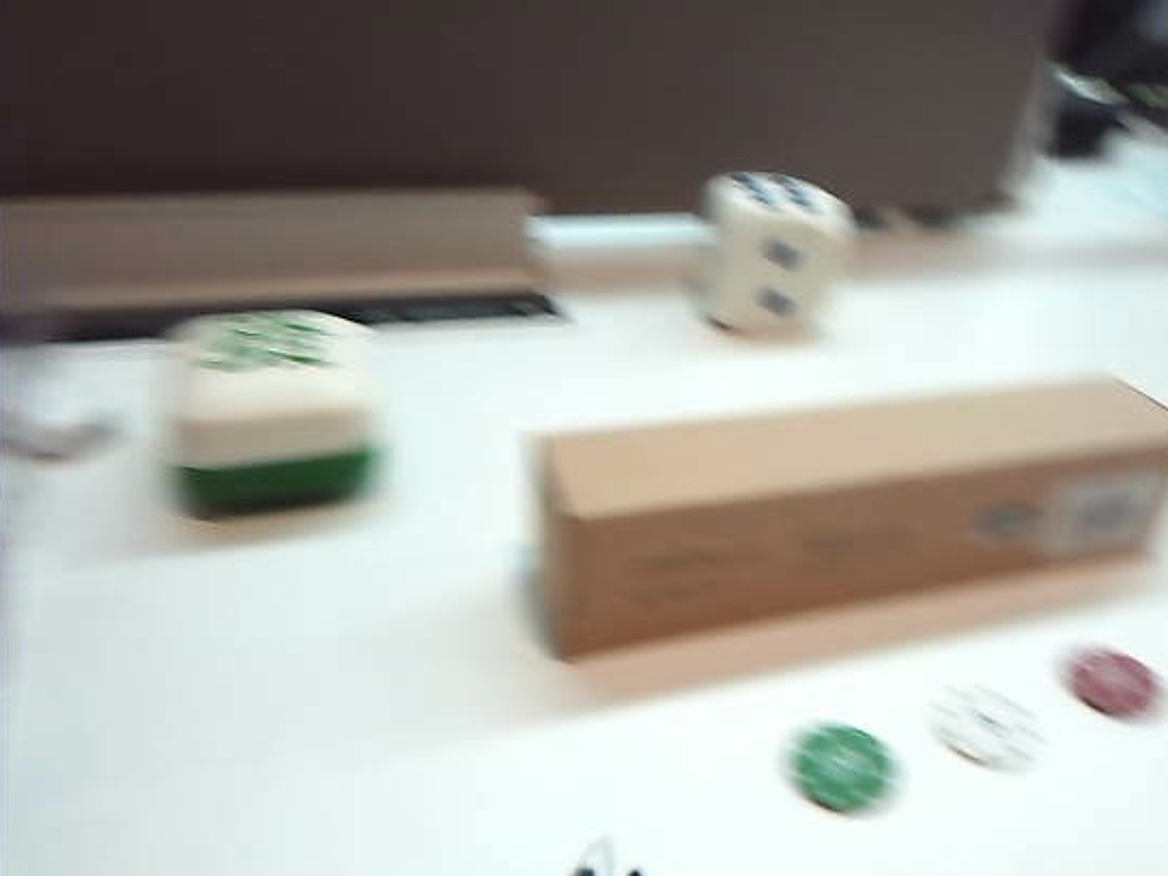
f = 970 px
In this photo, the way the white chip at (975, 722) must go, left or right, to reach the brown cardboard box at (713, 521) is left.
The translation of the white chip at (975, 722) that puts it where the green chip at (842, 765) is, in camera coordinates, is 5.4 cm left, 1.0 cm down and 2.4 cm back.
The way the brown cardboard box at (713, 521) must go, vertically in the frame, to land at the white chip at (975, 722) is down.
